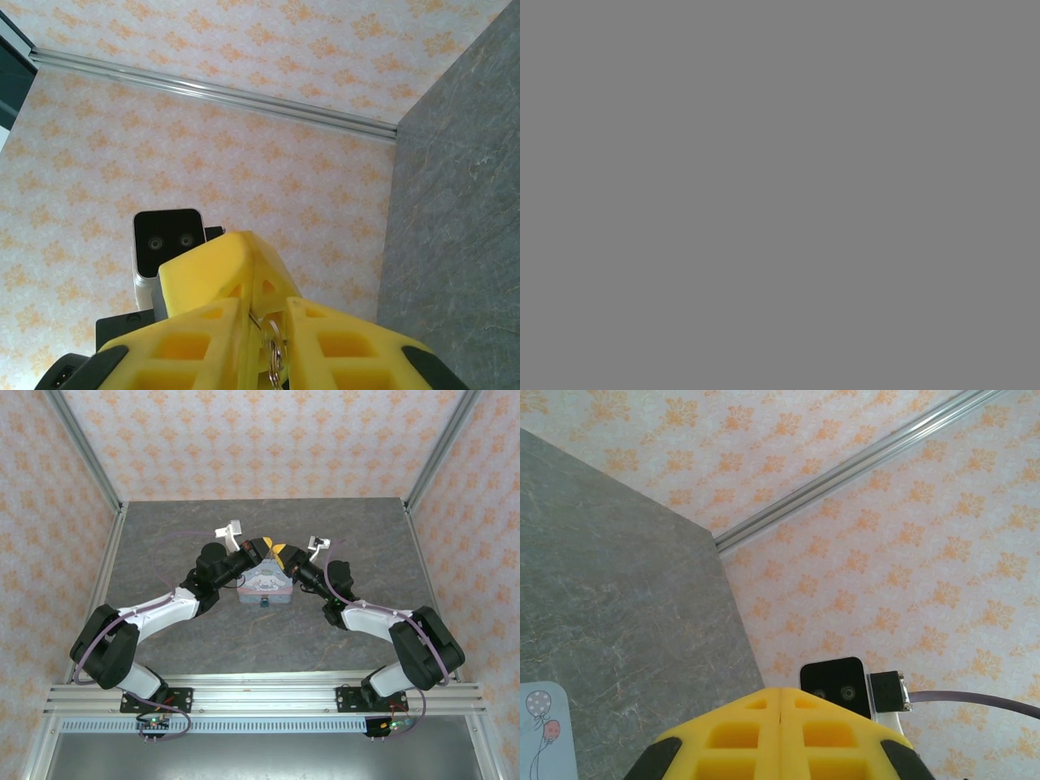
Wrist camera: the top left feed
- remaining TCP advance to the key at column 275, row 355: 0.006 meters
